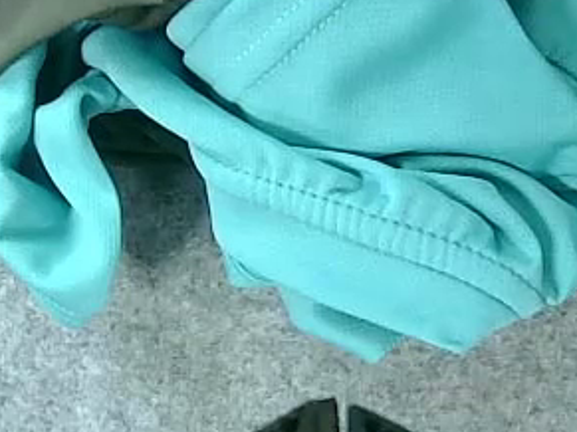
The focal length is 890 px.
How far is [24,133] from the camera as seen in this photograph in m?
0.245

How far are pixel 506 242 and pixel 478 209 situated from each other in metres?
0.011

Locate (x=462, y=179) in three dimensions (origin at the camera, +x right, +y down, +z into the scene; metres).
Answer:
(0.043, -0.009, 0.219)

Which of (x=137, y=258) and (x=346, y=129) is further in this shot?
(x=137, y=258)

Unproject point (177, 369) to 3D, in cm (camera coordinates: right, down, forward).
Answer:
(-3.6, 5.0, 29.4)

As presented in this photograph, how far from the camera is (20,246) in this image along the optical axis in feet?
0.817

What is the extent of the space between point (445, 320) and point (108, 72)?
0.351ft

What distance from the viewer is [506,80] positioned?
0.694 ft

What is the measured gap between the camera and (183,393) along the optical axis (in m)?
0.293

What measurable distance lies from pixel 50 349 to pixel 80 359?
0.011 meters

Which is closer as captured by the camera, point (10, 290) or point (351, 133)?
point (351, 133)

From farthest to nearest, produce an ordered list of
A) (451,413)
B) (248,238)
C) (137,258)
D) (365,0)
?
(137,258) → (451,413) → (248,238) → (365,0)

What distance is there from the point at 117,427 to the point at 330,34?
16.2 cm

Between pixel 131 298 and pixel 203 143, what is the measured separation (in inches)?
3.71

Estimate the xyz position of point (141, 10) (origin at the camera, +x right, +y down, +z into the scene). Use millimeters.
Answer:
(-34, -48, 219)

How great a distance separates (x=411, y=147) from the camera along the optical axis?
21.7 centimetres

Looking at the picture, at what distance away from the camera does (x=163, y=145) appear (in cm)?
28.4

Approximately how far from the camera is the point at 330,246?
21.7 centimetres

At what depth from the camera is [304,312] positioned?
0.772 ft

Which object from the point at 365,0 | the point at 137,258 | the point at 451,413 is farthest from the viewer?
the point at 137,258

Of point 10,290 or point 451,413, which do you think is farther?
point 10,290

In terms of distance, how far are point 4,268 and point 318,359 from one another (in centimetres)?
11.3

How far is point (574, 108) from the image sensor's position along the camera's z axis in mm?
218
